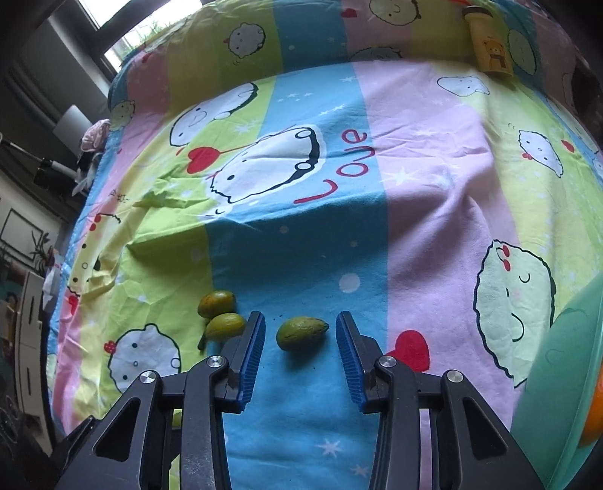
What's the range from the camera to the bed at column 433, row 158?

13.2 cm

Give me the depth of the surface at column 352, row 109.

19.0 cm

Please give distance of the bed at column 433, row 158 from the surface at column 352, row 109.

10.5 cm

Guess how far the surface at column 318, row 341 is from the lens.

12.8 cm

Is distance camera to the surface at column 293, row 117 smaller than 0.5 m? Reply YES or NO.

YES

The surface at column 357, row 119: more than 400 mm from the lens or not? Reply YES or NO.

NO

